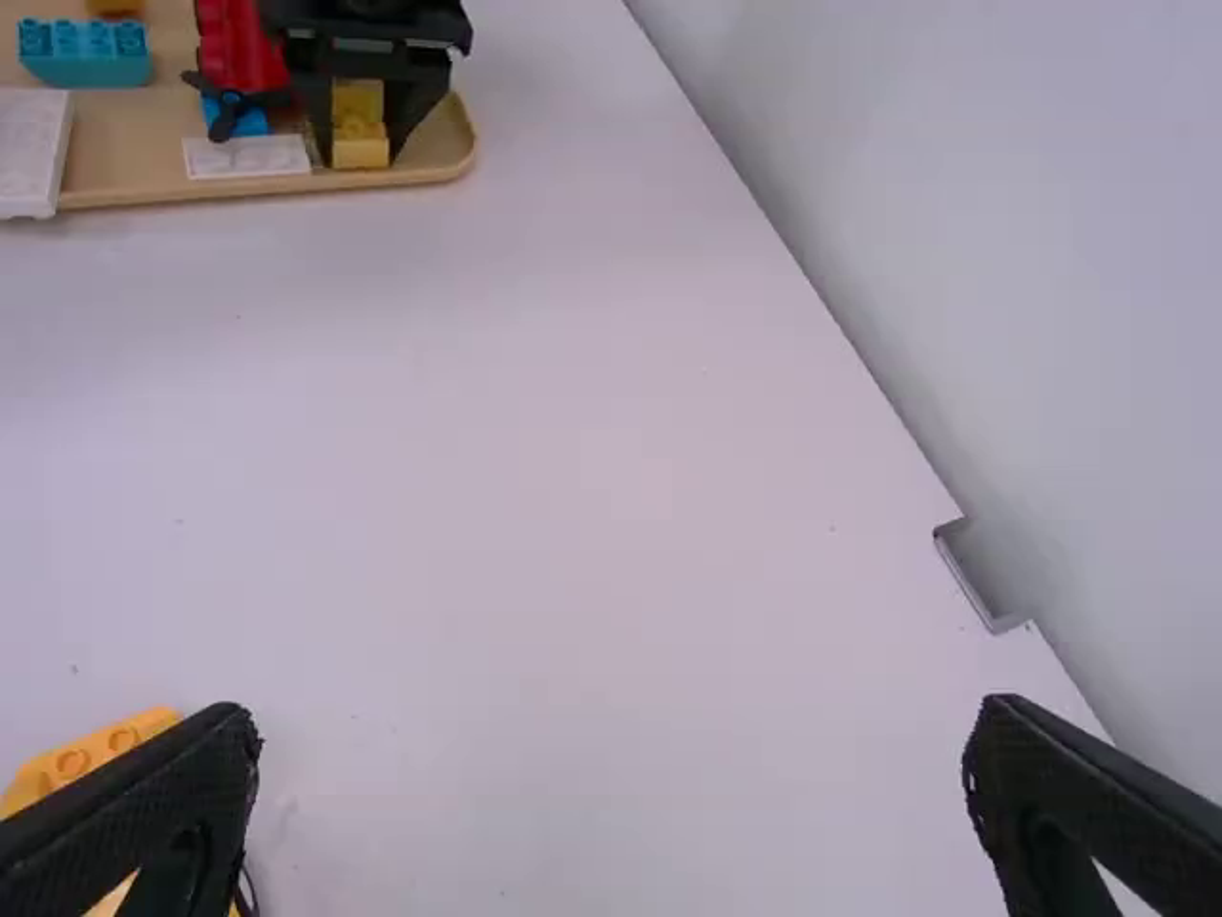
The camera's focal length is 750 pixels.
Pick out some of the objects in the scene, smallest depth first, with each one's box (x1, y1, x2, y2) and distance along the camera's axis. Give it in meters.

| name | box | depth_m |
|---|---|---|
| teal toy block | [17, 17, 151, 88] | 0.417 |
| wooden tray | [0, 0, 475, 210] | 0.417 |
| black plastic propeller | [181, 71, 294, 143] | 0.420 |
| blue toy block | [200, 97, 271, 138] | 0.427 |

